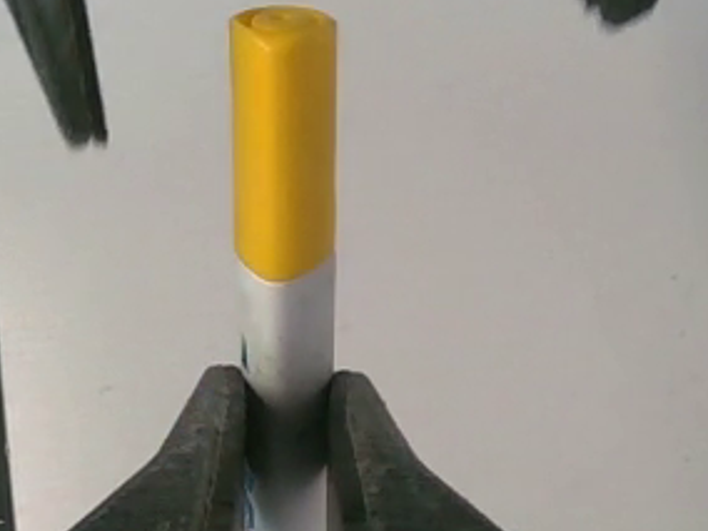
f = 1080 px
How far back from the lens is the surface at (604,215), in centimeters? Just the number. 42.1
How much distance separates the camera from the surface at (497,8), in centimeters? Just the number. 44.7
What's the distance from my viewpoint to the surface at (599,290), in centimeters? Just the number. 41.3
